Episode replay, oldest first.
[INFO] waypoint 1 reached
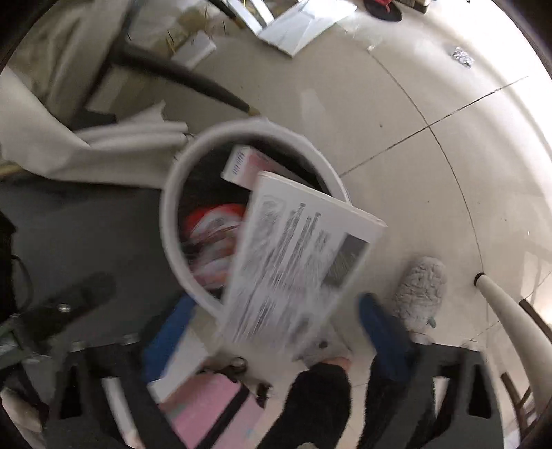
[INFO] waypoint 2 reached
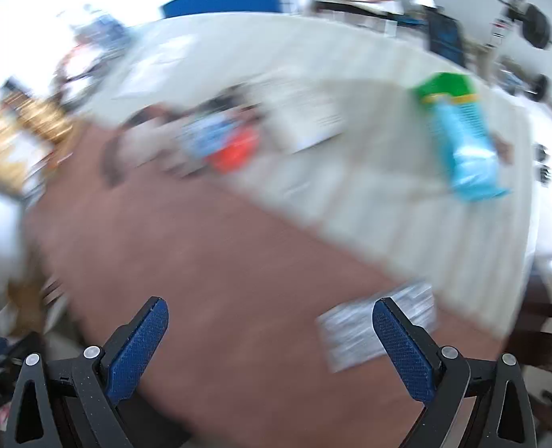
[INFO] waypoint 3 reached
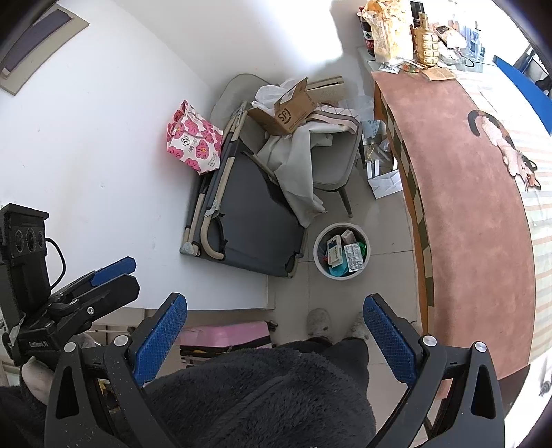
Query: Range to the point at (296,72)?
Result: It's roughly 75.0 cm from the lens.
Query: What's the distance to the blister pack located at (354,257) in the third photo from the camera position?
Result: Roughly 81.1 cm.
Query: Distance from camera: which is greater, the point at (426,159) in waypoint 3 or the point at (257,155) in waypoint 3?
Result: The point at (257,155) in waypoint 3 is the more distant one.
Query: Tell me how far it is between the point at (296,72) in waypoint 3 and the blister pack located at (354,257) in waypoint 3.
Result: Best guess: 84.6 cm.
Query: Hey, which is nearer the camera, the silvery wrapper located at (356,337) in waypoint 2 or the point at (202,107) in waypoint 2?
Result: The silvery wrapper located at (356,337) in waypoint 2 sits closer.
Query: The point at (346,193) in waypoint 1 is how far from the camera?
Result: The camera is 17.4 cm from the point at (346,193) in waypoint 1.
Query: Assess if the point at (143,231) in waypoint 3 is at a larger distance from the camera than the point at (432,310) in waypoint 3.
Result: Yes
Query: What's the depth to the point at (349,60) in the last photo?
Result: I'd estimate 65.4 cm.
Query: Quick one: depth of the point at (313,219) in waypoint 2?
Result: Around 26.2 cm.
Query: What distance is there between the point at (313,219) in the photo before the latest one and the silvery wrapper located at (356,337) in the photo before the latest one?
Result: I get 13.1 cm.
